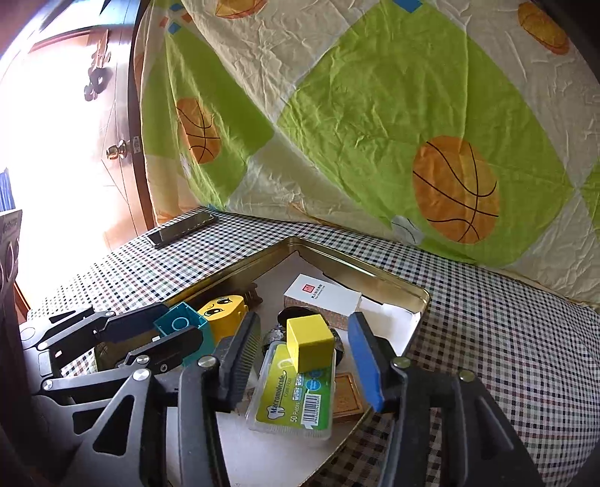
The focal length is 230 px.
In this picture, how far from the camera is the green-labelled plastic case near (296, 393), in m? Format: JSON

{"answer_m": 0.129}

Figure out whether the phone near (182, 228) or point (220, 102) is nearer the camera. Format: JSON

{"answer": "point (220, 102)"}

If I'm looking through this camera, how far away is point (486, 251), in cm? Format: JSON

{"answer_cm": 29.3}

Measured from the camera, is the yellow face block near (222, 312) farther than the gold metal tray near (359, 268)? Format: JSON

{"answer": false}

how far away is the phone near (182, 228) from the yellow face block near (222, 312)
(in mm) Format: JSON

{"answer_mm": 340}

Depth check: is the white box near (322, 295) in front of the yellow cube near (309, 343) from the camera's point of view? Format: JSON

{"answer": false}

